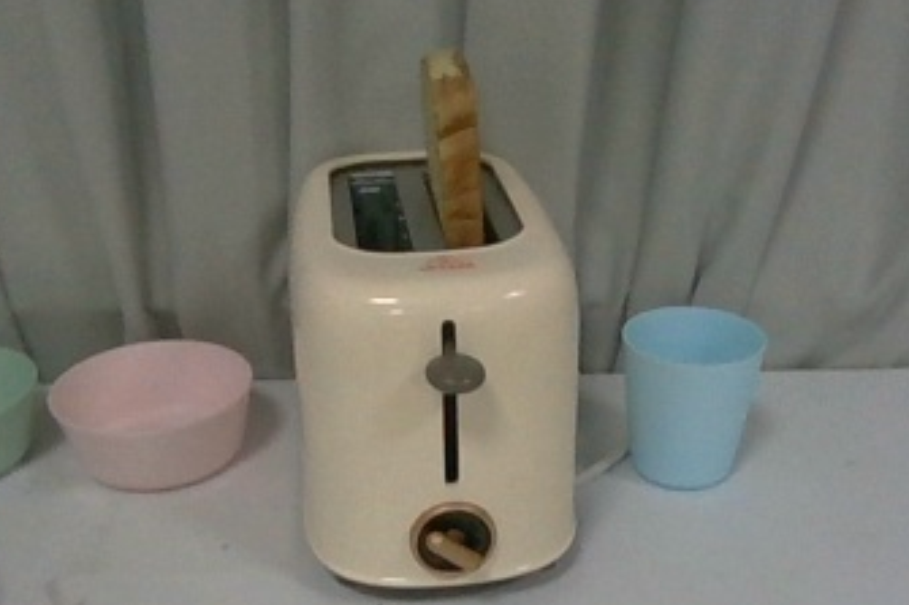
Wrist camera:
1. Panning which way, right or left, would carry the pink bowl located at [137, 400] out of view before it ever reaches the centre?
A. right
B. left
A
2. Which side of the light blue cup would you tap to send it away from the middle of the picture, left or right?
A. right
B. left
B
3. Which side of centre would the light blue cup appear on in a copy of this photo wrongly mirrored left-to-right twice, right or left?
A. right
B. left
A
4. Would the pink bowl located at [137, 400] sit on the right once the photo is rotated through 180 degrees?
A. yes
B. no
A
